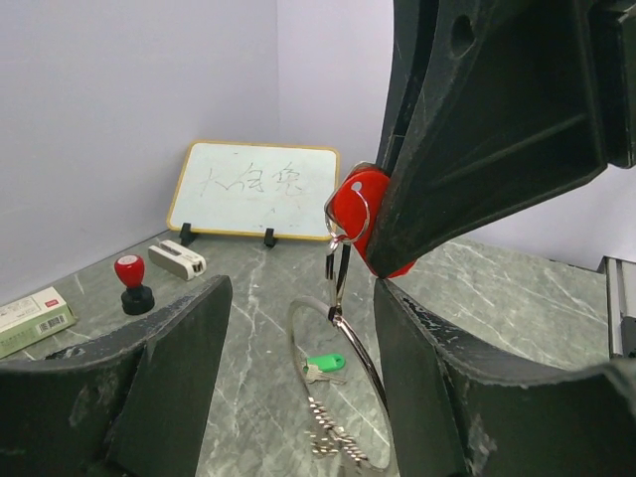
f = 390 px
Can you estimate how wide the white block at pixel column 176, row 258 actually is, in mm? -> Approx. 43 millimeters.
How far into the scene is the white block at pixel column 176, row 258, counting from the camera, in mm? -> Approx. 594 millimeters.
